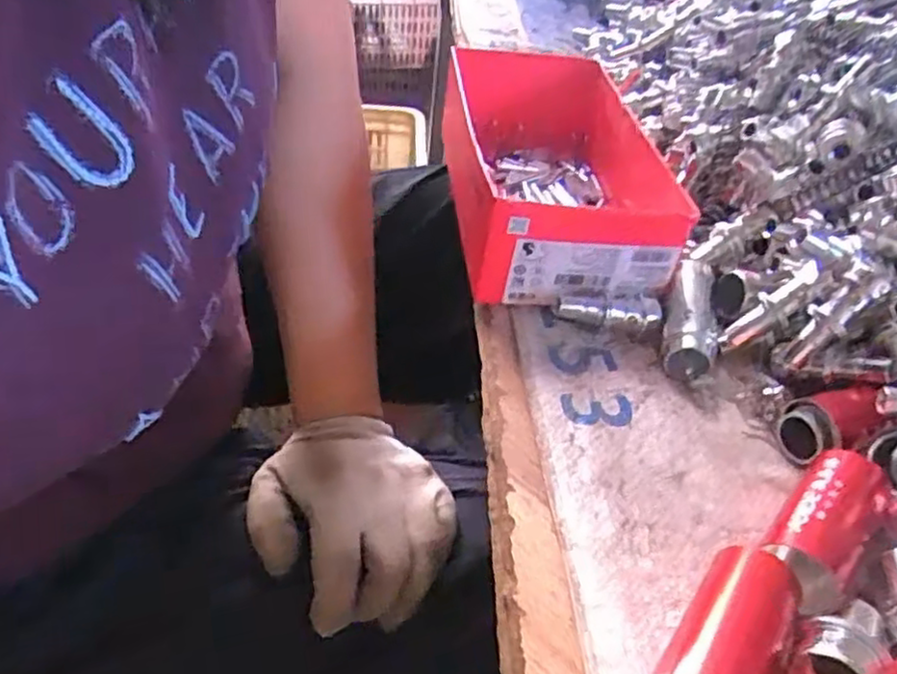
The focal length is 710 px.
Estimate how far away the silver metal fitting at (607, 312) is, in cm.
35.1
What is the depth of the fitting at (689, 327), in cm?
35.5
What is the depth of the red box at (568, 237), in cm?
41.1
